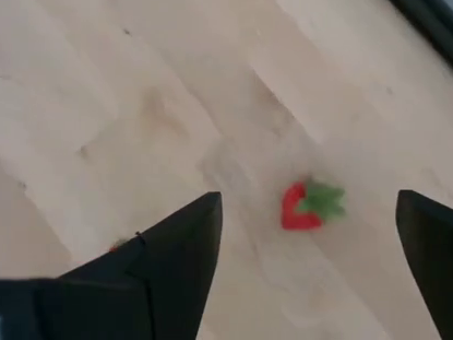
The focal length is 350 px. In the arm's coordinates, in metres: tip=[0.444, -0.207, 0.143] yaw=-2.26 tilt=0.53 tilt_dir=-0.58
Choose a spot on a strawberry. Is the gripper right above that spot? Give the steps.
Strawberry: at (312, 207)
Going straight down, the gripper lands at: (300, 204)
Offset right in the image: about 0.008 m
Offset up in the image: about -0.001 m
Image right, in the arm's axes = (cos(yaw), sin(yaw)) = (cos(-2.26), sin(-2.26)) = (-0.636, -0.772)
Image up, in the arm's axes = (-sin(yaw), cos(yaw)) = (0.772, -0.636)
Move = offset right * image right + offset up * image up = 0.008 * (-0.636, -0.772) + (-0.001) * (0.772, -0.636) = (-0.006, -0.006) m
Goal = tip + move = (0.444, -0.207) + (-0.006, -0.006) = (0.438, -0.213) m
Length of the move = sqrt((-0.006)^2 + (-0.006)^2) = 0.008 m
Lined up (within 0.02 m)? 0.008 < 0.02, so yes
